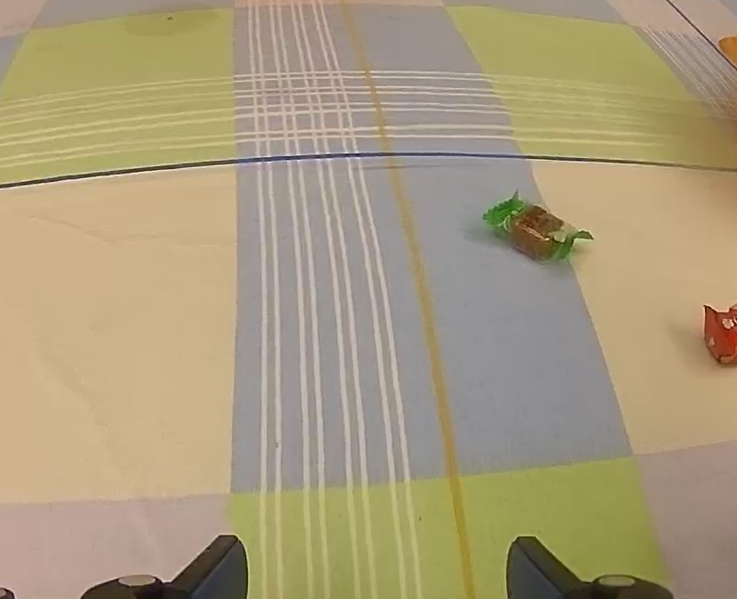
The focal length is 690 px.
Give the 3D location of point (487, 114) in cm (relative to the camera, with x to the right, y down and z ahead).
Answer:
(6.6, -10.5, 37.2)

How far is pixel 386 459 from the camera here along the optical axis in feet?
0.761

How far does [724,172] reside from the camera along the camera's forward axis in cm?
36.5

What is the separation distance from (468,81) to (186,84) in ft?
0.536

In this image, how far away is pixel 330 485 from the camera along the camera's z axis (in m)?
0.224

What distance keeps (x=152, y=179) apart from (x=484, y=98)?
19.0cm

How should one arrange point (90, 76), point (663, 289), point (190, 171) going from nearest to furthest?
1. point (663, 289)
2. point (190, 171)
3. point (90, 76)

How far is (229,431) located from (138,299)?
2.95 inches

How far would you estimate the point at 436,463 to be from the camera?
0.763ft

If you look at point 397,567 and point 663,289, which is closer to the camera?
point 397,567

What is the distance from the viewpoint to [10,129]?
1.129 feet

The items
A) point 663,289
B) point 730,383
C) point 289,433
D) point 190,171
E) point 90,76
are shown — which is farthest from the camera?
point 90,76

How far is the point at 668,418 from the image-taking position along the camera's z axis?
0.823ft

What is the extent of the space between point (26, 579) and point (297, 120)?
0.258m

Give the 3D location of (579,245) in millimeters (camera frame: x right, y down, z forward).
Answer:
(98, -27, 310)

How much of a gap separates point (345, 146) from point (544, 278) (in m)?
0.122

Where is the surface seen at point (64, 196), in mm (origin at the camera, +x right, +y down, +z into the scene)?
(-147, -53, 311)

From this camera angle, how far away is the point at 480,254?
0.984 feet

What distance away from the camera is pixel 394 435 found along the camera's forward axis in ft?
0.784

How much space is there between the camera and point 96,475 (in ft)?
0.721

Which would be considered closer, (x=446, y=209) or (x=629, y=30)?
(x=446, y=209)

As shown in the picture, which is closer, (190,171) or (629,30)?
(190,171)

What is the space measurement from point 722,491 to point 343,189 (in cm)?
21.3
